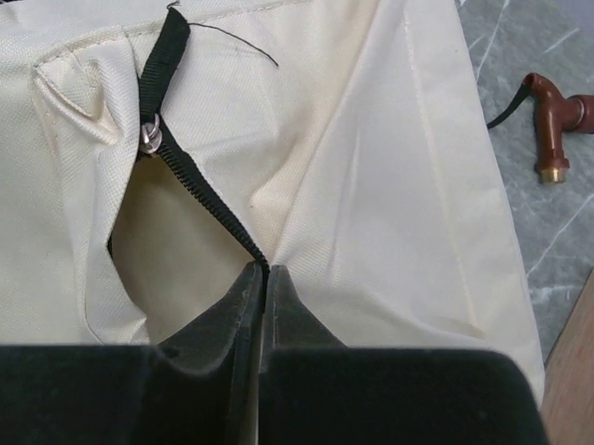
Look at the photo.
**From the camera, how far is the zip slider at (149, 131)?**
18.1 centimetres

**How far away from the viewer does the surface at (412, 109) sit?**
25.6 centimetres

**Give me the depth of the surface at (588, 422).**
40.8 centimetres

**Tell me which of the surface at (376, 127) and the surface at (161, 423) sits nearer to the lens.**
the surface at (161, 423)

